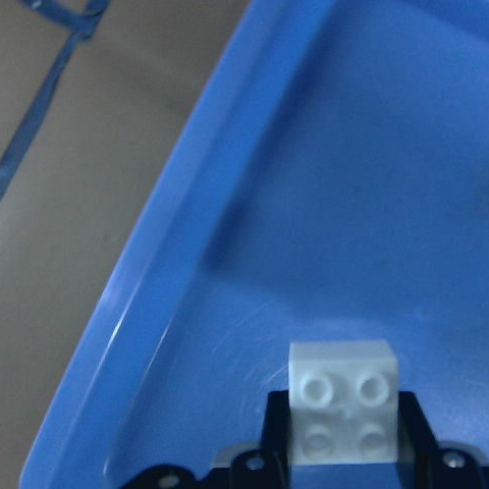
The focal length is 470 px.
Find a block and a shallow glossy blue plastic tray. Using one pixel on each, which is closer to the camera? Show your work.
Block: at (341, 381), depth ≈ 13.4 cm
Shallow glossy blue plastic tray: at (400, 172), depth ≈ 22.3 cm
Depths: 13.4 < 22.3
Answer: block
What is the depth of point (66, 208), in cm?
23.4
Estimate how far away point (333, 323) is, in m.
0.225
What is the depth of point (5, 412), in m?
0.238
